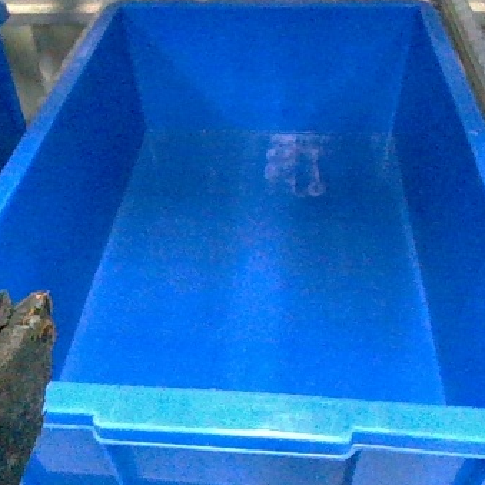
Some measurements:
Query: Report fingertip-to-box at <306, 419> range. Reply in plain English.
Result: The distance from the fingertips to the box at <306, 419> is 17.9 cm.
